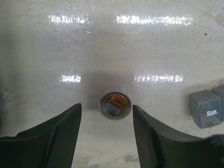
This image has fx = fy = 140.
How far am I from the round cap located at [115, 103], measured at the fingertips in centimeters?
1.3cm

